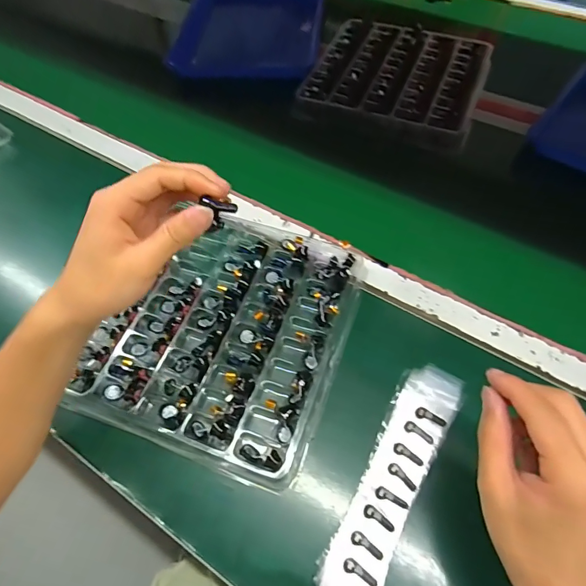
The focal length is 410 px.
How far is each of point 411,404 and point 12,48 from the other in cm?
150.7

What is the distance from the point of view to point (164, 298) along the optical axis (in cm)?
42.6

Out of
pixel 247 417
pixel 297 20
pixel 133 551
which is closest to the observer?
pixel 247 417

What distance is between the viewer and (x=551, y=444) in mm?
230

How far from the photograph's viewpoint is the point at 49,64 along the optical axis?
1.25 metres

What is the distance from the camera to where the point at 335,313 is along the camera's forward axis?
0.41 m

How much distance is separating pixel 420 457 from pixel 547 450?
137 mm

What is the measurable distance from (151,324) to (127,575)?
0.38 metres

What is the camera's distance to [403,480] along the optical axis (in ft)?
1.12

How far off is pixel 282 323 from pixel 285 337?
1.9cm

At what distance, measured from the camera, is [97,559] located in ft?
1.78

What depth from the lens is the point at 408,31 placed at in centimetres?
68.9

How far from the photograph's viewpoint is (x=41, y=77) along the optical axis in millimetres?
1271

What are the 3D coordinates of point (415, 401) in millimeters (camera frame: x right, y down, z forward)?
(113, 100, 374)

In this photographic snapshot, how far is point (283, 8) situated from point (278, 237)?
664mm

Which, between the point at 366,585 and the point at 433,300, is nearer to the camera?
the point at 366,585

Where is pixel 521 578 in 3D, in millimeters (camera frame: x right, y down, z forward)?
(136, 170, 241)

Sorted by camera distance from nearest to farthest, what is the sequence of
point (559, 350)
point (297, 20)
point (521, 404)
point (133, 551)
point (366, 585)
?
1. point (521, 404)
2. point (366, 585)
3. point (559, 350)
4. point (133, 551)
5. point (297, 20)

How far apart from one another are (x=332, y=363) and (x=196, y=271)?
185 mm

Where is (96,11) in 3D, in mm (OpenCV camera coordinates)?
(-555, -796, 1147)

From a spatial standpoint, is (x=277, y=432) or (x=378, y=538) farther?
(x=277, y=432)

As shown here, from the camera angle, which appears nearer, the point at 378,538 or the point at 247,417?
the point at 378,538

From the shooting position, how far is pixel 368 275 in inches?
18.29
